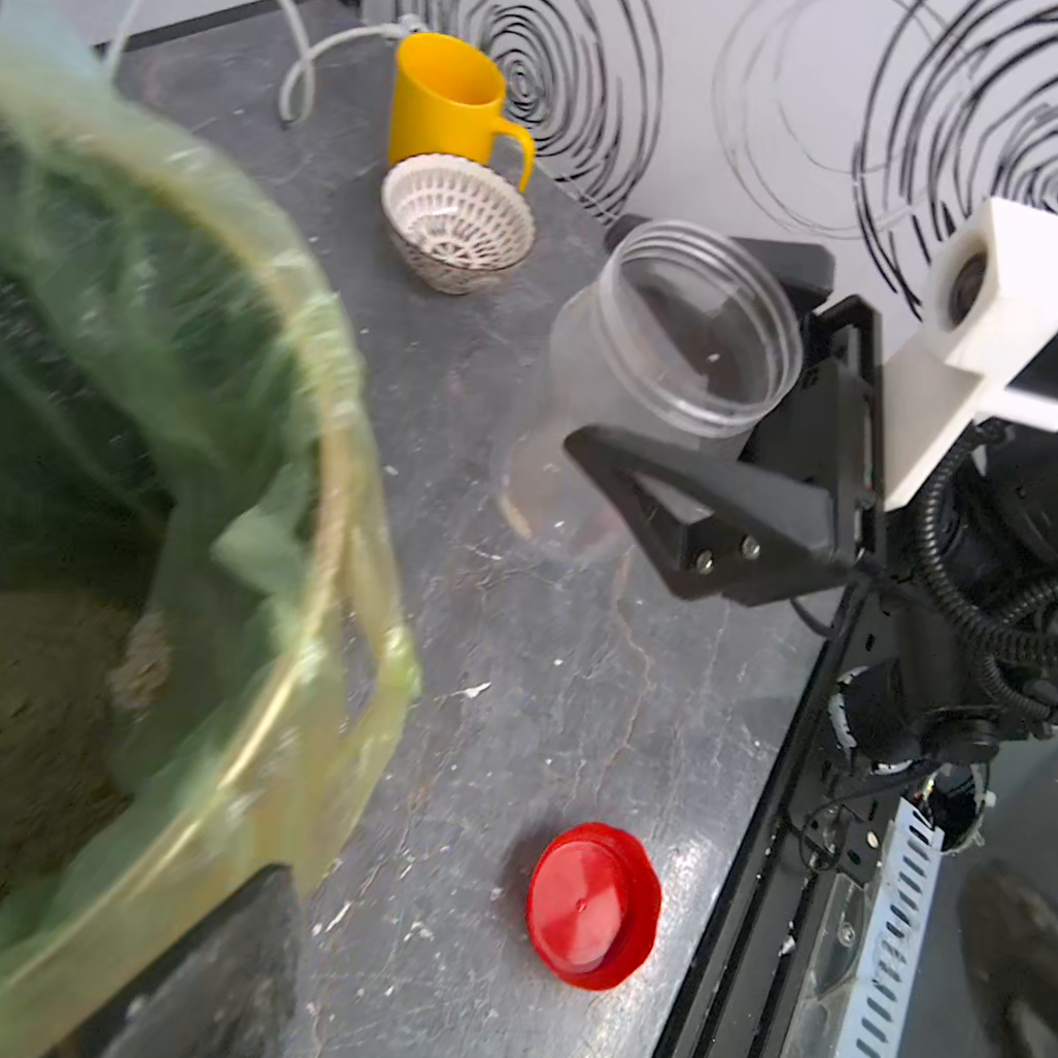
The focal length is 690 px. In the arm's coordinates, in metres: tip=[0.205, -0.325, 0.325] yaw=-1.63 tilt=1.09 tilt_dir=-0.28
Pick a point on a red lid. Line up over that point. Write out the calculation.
Red lid: at (591, 896)
Where the gripper would land: (386, 948)
Offset right in the picture ≈ 0.106 m
Offset up in the picture ≈ 0.023 m
Picture right, in the arm's axes = (cos(yaw), sin(yaw)) = (cos(-1.63), sin(-1.63)) = (-0.059, -0.998)
Picture up, in the arm's axes = (-sin(yaw), cos(yaw)) = (0.998, -0.059)
Move = offset right × picture right + offset up × picture up = 0.106 × (-0.059, -0.998) + 0.023 × (0.998, -0.059) = (0.017, -0.107) m
Target = tip + move = (0.205, -0.325) + (0.017, -0.107) = (0.222, -0.432) m
Distance to move = √(0.017² + (-0.107)²) = 0.108 m
Lined up to begin with (within 0.02 m)? 0.108 ≥ 0.02, so no
